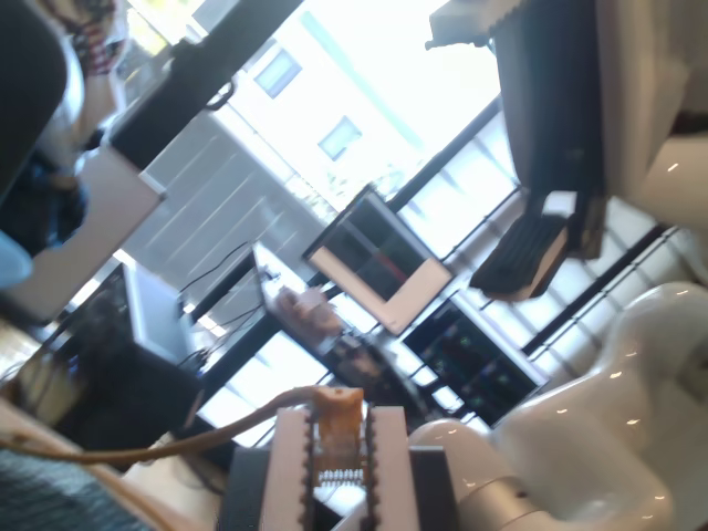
[request] For my depth test, please say which of the surface at (120, 370) and the surface at (427, 358) is the farther object.
[reply] surface at (427, 358)
[request] Can you see whether the surface at (34, 90) or the surface at (314, 137) is farther from the camera?
[reply] surface at (314, 137)
[request] Let me know the depth of the surface at (370, 77). (in meters) Leave out the unit.
[reply] 2.89
[request] Which of the two, the surface at (337, 112) or the surface at (1, 246), is further from the camera?
[reply] surface at (337, 112)
[request] what's the real distance the surface at (337, 112) to the surface at (314, 137)
(in meters) Leave out the unit.
[reply] 0.15
